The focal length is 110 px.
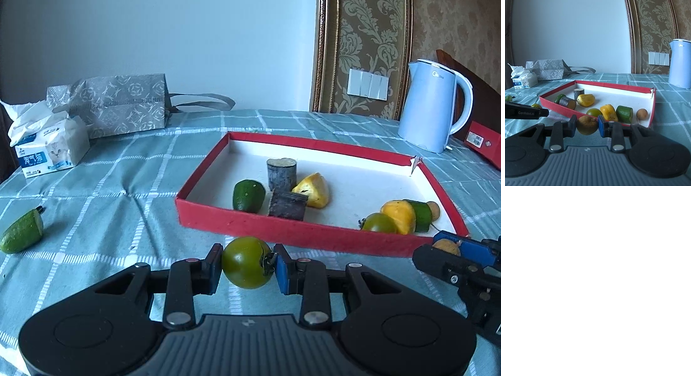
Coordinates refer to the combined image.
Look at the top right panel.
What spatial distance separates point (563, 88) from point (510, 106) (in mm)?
292

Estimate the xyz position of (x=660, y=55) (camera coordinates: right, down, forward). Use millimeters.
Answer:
(457, -265, 637)

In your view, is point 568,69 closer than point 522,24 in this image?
Yes

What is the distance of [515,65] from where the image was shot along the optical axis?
96.0 cm

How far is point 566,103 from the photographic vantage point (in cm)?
26.6

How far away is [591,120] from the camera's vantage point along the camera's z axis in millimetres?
126

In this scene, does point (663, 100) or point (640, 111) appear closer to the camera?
point (640, 111)

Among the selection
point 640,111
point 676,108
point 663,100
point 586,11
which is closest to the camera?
point 640,111

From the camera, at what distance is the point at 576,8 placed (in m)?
0.649

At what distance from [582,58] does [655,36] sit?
59.7cm

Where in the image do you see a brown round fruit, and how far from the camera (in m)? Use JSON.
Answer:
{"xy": [587, 125], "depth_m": 0.122}

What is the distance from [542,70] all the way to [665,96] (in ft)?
2.176

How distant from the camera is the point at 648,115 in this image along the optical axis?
0.787 feet

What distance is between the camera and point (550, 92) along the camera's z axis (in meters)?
0.342

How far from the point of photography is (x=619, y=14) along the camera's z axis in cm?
62.1

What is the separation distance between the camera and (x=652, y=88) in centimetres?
30.8

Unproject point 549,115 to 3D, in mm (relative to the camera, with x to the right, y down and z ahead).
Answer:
(-132, 63, 267)

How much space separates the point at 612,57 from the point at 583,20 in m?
0.378
